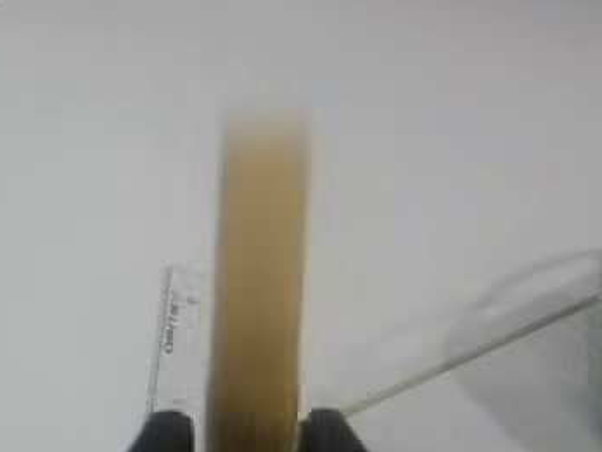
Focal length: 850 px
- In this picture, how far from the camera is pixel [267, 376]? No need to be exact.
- 4 inches
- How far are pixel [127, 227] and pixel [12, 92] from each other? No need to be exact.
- 8 inches
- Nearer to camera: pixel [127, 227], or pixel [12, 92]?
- pixel [127, 227]
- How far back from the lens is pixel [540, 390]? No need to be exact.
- 13 inches
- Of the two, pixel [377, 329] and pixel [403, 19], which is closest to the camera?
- pixel [377, 329]
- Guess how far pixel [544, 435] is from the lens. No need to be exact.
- 13 inches
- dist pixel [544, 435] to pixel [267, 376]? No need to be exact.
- 10 inches
